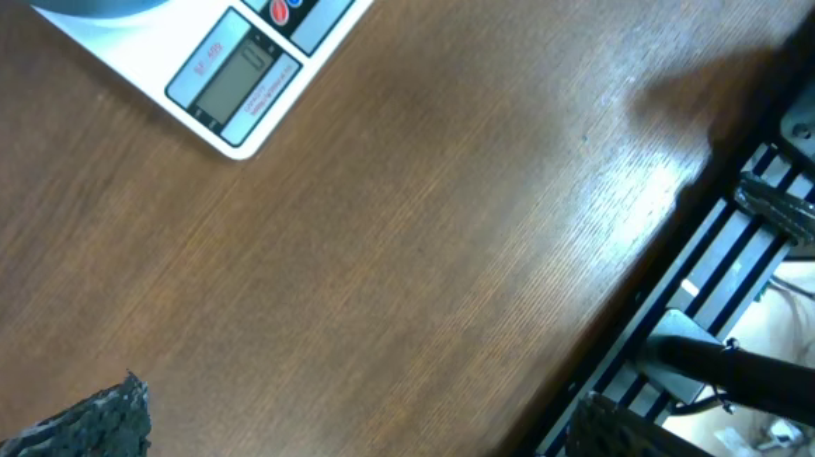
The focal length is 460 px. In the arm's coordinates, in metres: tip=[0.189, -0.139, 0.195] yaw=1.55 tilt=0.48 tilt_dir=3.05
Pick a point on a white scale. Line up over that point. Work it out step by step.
White scale: at (223, 58)
Spot straight below the gripper: (353, 310)
Error right in the picture: about -0.081 m
Error up in the picture: about 0.156 m
Picture right, in the arm's axes = (cos(yaw), sin(yaw)) = (cos(1.55), sin(1.55)) = (0.021, 1.000)
Picture up, in the arm's axes = (-sin(yaw), cos(yaw)) = (-1.000, 0.021)
Move = error right * picture right + error up * picture up = -0.081 * (0.021, 1.000) + 0.156 * (-1.000, 0.021) = (-0.158, -0.078) m
Target = tip + move = (0.189, -0.139) + (-0.158, -0.078) = (0.031, -0.217) m
Length of the move = sqrt((-0.158)^2 + (-0.078)^2) = 0.176 m
Lined up already (within 0.02 m)? 0.176 >= 0.02, so no
